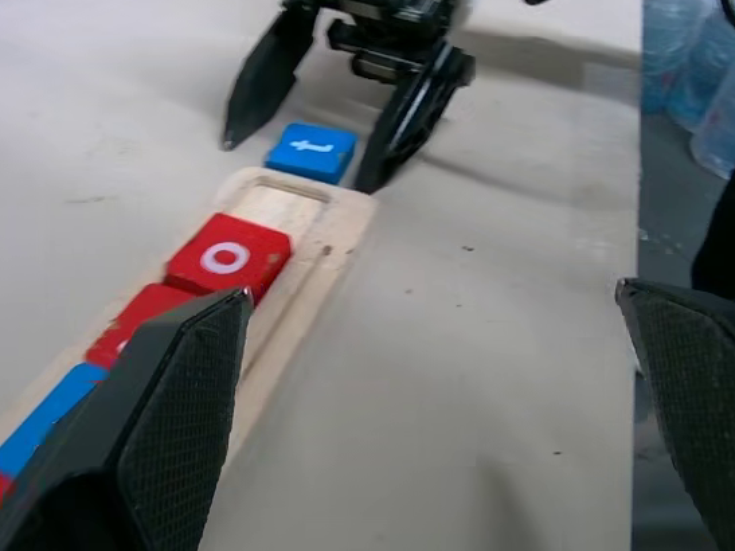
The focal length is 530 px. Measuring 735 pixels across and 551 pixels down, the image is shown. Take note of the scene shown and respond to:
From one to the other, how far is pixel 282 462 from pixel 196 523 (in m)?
0.07

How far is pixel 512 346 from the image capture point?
6.58 inches

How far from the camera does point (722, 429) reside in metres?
0.07

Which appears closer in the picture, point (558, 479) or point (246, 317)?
point (246, 317)

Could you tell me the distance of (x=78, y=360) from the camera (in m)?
0.16

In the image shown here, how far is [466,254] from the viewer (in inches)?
7.72

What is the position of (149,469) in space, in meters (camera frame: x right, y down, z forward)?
(-0.026, 0.023, 0.063)

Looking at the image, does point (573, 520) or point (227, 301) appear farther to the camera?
point (573, 520)

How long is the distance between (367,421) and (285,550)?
0.04m

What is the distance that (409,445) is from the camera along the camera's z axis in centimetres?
14.3

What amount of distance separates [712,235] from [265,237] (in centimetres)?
95.9

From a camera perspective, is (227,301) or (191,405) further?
(227,301)

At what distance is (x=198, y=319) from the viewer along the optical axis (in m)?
0.08

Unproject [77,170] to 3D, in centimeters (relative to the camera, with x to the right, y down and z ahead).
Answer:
(-11.9, -4.3, 22.1)

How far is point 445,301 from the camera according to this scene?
0.18m

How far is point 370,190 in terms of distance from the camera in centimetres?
21.7

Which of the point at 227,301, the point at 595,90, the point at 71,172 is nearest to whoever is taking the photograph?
the point at 227,301

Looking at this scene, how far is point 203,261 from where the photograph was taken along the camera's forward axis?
0.17 meters

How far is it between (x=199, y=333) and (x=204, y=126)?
18.9 centimetres

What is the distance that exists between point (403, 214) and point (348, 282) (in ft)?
0.14

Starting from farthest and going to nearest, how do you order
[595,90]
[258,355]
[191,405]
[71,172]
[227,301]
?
1. [595,90]
2. [71,172]
3. [258,355]
4. [227,301]
5. [191,405]

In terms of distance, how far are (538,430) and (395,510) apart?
0.05m

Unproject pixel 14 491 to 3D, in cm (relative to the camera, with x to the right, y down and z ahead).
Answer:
(-3.6, 2.2, 5.5)
